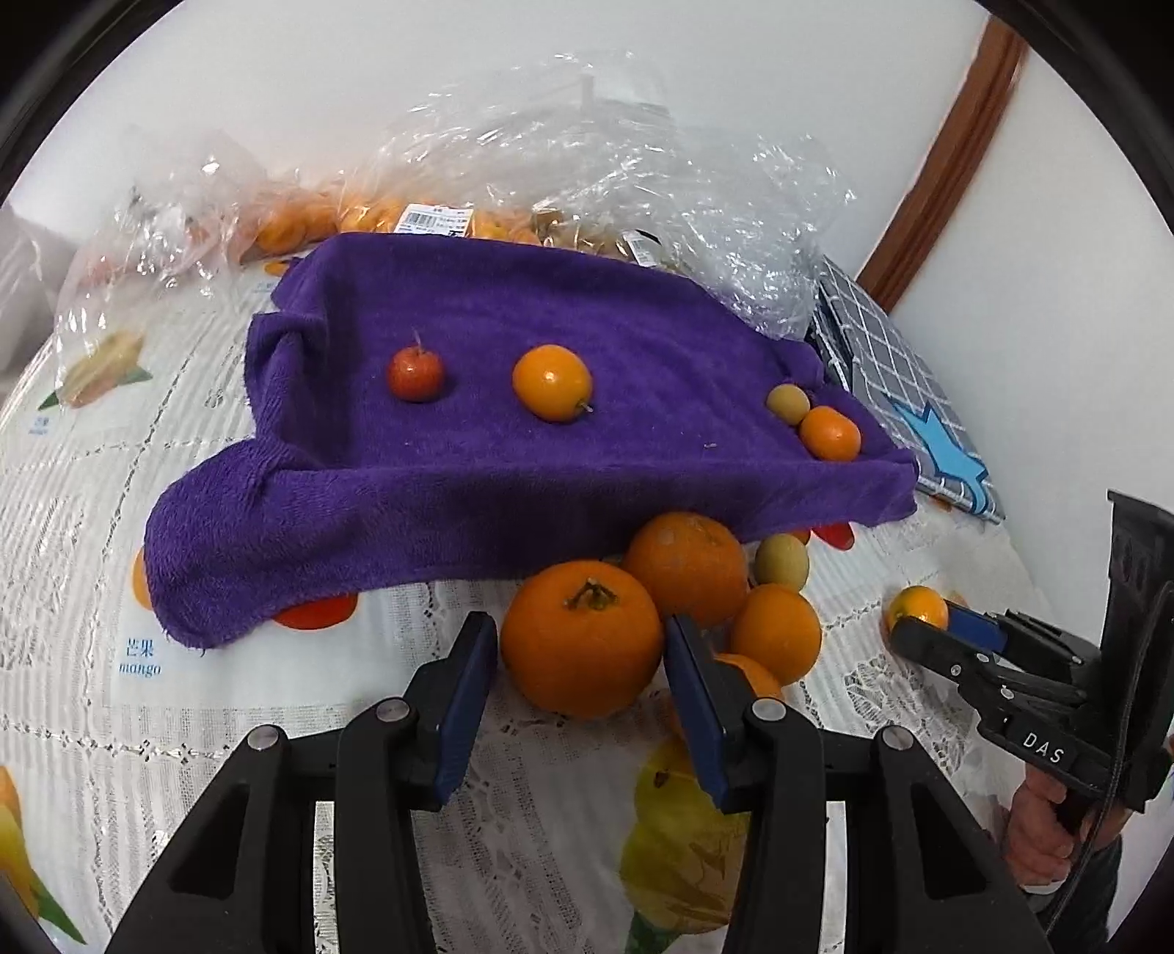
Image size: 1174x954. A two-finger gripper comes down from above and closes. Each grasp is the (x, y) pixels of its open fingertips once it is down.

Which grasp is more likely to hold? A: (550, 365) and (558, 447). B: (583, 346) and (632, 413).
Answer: A

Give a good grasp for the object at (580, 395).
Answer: [[470, 381], [621, 414]]

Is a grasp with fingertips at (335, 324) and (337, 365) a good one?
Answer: No

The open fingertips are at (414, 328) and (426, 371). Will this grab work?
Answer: No

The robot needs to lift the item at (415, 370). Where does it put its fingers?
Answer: [[362, 389], [464, 385]]

